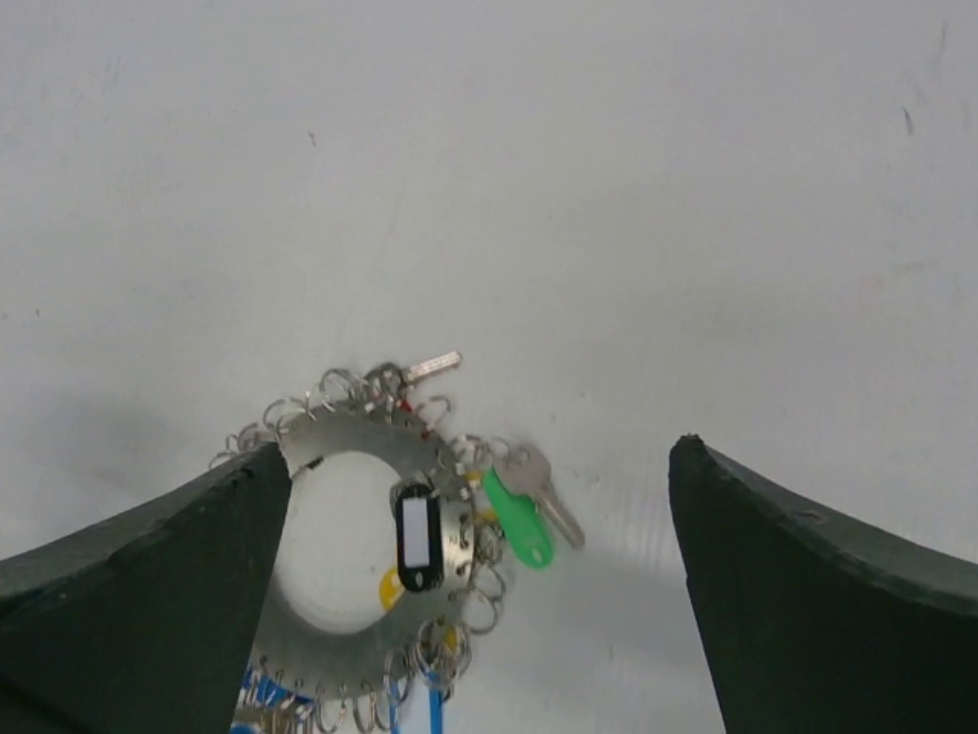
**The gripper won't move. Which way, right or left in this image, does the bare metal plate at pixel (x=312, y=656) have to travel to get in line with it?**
right

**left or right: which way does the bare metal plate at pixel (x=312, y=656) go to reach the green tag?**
right

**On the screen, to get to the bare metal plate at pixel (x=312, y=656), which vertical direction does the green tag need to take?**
down

